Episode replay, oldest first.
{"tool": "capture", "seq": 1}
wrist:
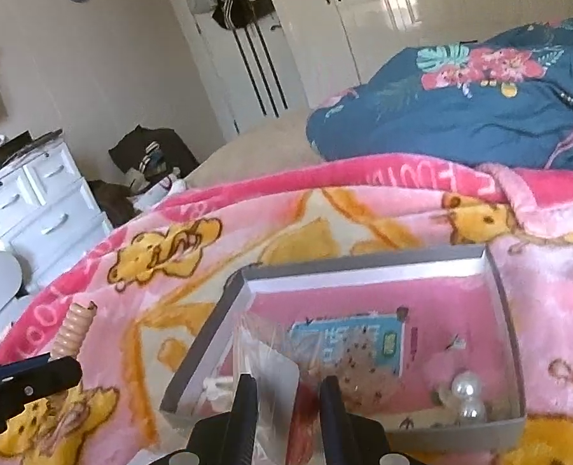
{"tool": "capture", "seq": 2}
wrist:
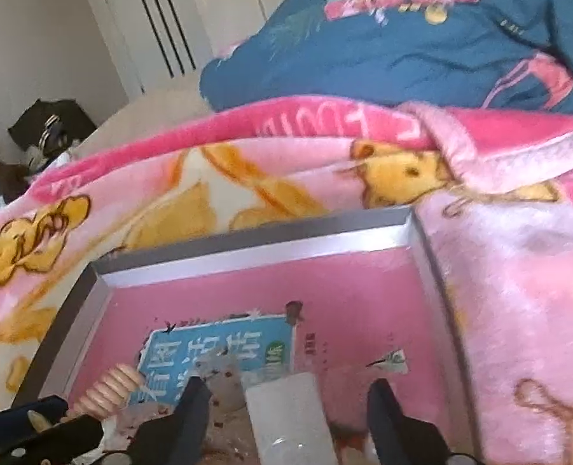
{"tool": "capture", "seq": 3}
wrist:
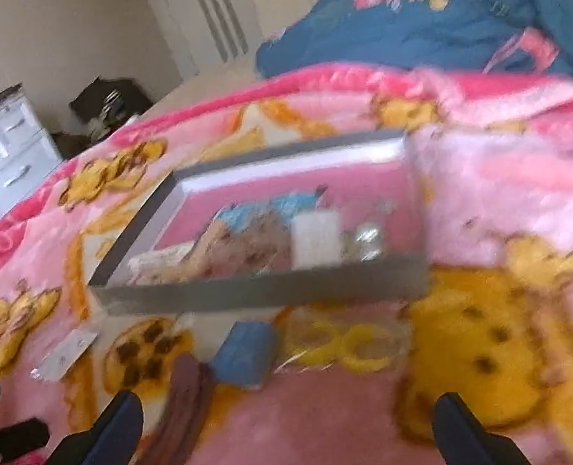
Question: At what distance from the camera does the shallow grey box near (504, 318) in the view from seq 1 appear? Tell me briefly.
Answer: It's about 30.3 centimetres away.

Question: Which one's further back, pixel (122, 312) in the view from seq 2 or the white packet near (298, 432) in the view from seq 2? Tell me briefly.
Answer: I think pixel (122, 312) in the view from seq 2.

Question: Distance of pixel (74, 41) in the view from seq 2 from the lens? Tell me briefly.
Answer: I'd estimate 241.5 centimetres.

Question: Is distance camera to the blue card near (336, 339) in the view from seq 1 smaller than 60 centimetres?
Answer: Yes

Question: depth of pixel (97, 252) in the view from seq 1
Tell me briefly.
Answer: It's 71.2 centimetres away.

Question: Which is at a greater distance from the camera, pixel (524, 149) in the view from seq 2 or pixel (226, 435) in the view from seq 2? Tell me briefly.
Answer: Pixel (524, 149) in the view from seq 2 is the farther one.

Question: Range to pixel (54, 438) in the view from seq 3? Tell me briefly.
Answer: Its depth is about 23.7 centimetres.

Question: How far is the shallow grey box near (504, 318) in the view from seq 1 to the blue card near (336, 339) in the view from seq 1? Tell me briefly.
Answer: Roughly 16.7 centimetres.

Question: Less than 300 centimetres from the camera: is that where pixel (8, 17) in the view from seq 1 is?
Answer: Yes

